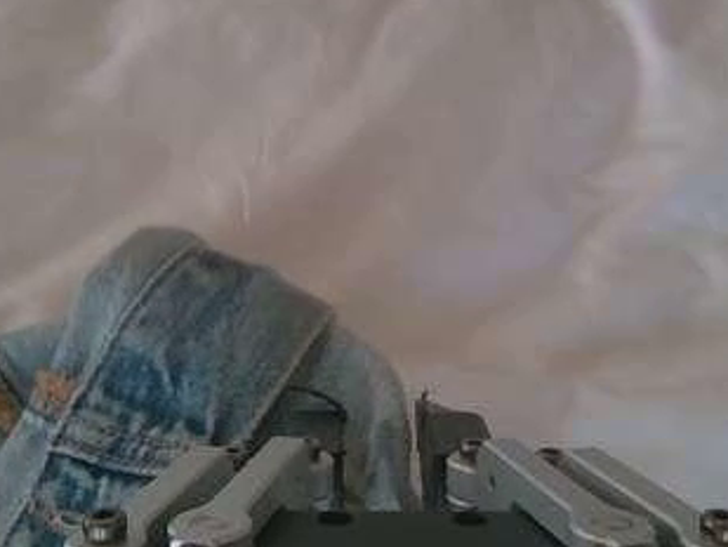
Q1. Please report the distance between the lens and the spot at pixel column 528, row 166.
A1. Approx. 425 millimeters.

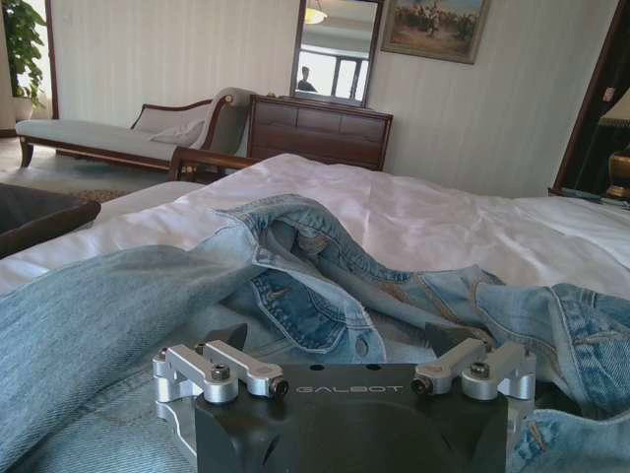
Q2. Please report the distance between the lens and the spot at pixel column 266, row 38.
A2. Approx. 3422 millimeters.

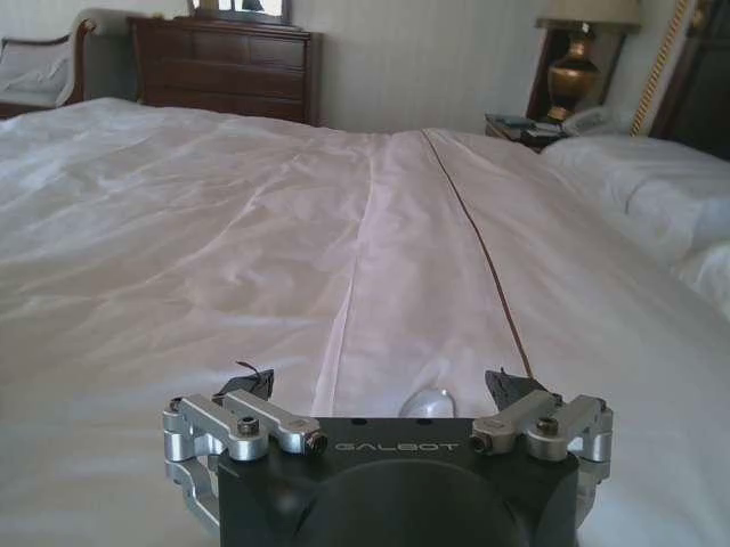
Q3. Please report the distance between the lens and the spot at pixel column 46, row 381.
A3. Approx. 424 millimeters.

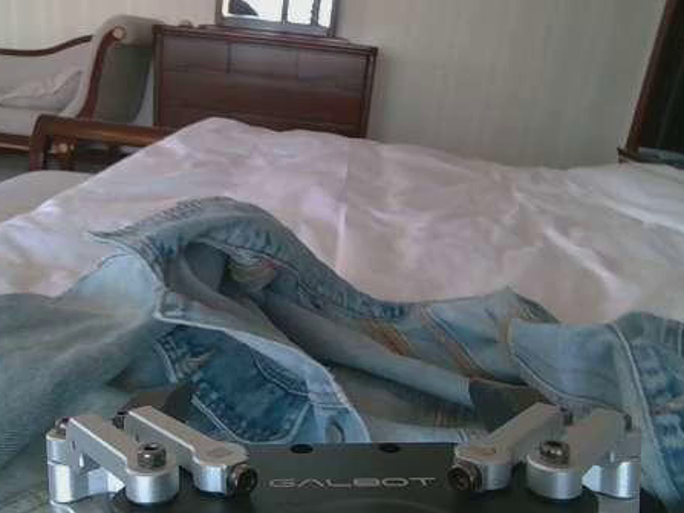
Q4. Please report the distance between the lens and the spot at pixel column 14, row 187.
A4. Approx. 1478 millimeters.

